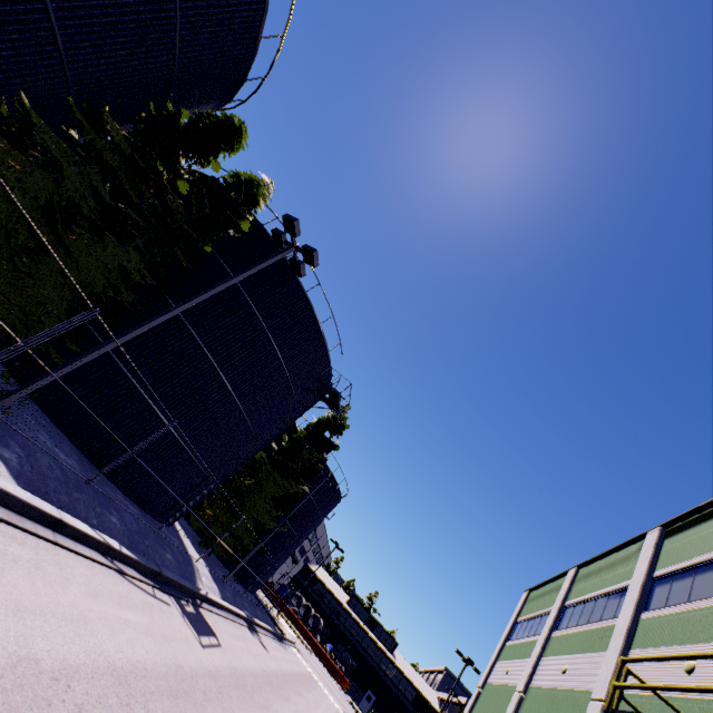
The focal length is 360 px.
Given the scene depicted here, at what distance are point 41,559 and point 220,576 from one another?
19315mm

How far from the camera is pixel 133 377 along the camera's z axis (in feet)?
49.0

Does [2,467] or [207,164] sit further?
[207,164]

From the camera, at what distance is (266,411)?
20031 millimetres

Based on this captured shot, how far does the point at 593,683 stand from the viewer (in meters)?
13.5

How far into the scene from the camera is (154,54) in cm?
1038

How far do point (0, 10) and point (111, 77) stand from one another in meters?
2.84

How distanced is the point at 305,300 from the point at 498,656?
27.8m

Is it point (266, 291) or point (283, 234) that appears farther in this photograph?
point (266, 291)

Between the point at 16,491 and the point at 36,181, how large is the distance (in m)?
7.29

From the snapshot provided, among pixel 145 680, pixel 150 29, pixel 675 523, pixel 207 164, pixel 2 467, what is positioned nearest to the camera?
pixel 145 680

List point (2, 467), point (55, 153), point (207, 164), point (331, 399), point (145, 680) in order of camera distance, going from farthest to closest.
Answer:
point (331, 399), point (207, 164), point (55, 153), point (2, 467), point (145, 680)

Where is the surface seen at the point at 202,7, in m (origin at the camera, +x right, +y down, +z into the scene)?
(-4.36, -9.86, 10.06)

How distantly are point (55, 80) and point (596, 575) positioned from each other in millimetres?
29559

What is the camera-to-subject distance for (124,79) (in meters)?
10.5

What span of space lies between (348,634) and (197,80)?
2923 inches

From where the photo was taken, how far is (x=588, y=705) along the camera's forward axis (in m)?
12.5

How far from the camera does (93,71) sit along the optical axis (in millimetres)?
9742

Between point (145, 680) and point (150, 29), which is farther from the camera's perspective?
point (150, 29)

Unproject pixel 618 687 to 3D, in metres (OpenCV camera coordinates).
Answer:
(4.71, 5.95, 6.40)

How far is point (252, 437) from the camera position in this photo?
20281 millimetres

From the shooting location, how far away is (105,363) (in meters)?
14.4

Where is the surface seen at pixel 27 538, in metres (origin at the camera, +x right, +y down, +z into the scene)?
(-5.80, 3.21, 6.28)
